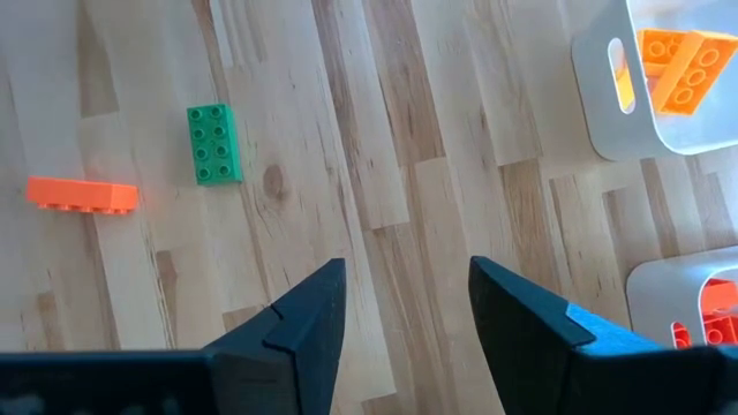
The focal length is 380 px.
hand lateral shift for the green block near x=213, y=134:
Left 143 millimeters.
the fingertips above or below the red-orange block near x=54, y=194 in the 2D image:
Below.
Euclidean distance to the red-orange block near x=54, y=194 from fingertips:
314 millimeters.
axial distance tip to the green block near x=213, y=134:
209 millimeters.
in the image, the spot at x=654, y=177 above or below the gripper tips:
Above.
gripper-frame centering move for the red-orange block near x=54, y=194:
Left 259 millimeters / down 35 millimeters.
